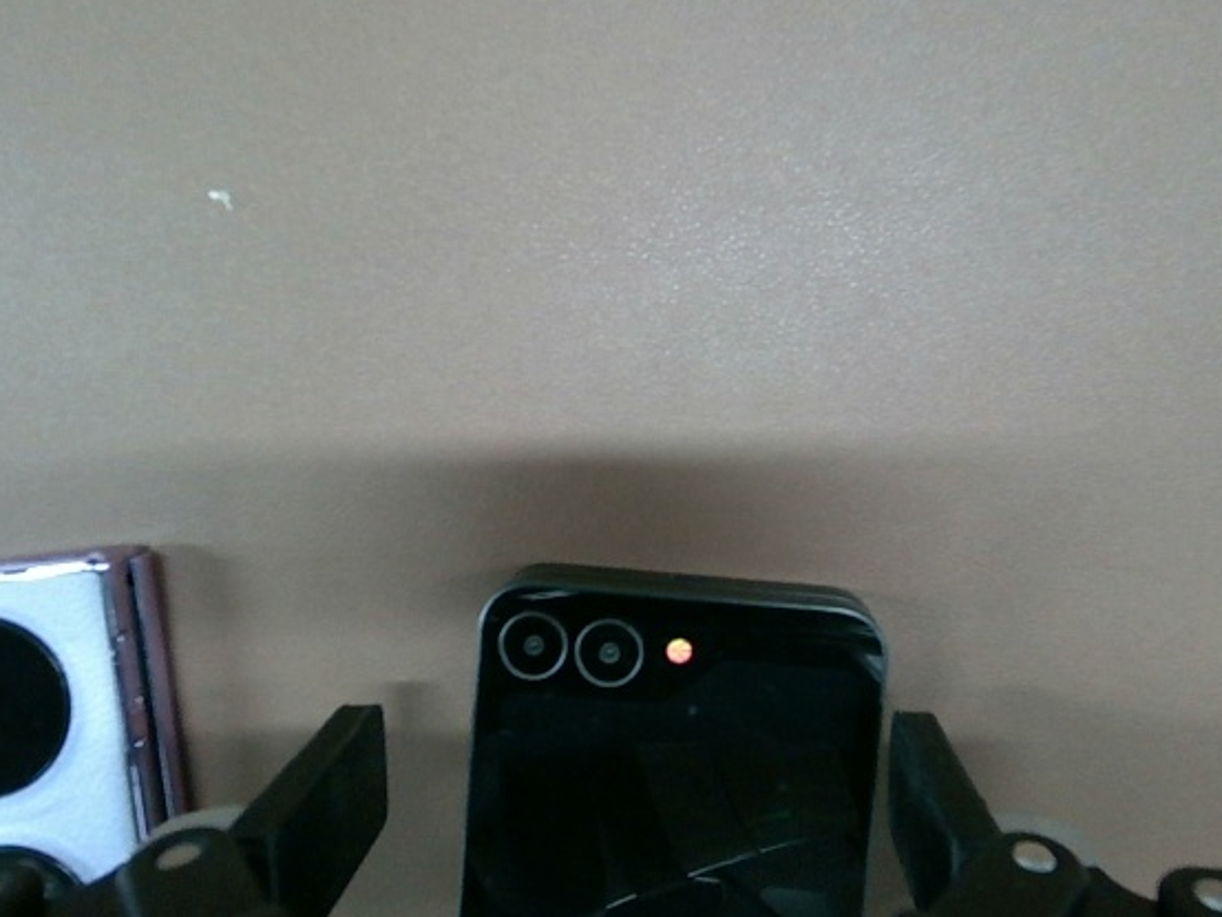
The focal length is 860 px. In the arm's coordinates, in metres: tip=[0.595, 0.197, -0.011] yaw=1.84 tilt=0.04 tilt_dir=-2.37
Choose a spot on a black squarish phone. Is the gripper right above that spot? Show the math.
Black squarish phone: pixel (677, 752)
Going straight down, the gripper lands at: (640, 728)
Gap right in the picture: about 0.007 m
Gap up in the picture: about 0.003 m
Picture right, in the arm's axes = (cos(yaw), sin(yaw)) = (cos(1.84), sin(1.84)) = (-0.266, 0.964)
Picture up, in the arm's axes = (-sin(yaw), cos(yaw)) = (-0.964, -0.266)
Move = gap right * picture right + gap up * picture up = 0.007 * (-0.266, 0.964) + 0.003 * (-0.964, -0.266) = (-0.005, 0.006) m
Goal = tip + move = (0.595, 0.197) + (-0.005, 0.006) = (0.590, 0.203) m
Distance to move = sqrt((-0.005)^2 + 0.006^2) = 0.008 m
Lined up (within 0.02 m)? 0.008 < 0.02, so yes
